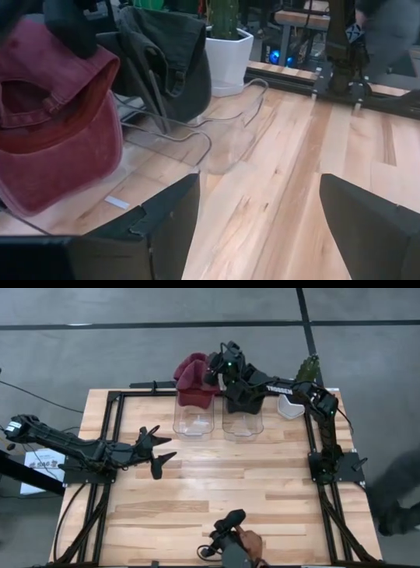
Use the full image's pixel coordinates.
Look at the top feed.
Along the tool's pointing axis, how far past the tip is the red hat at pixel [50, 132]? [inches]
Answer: Looks like 8.1 in.
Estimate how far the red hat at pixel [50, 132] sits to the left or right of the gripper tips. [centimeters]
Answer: Probably 25.0 cm to the left.
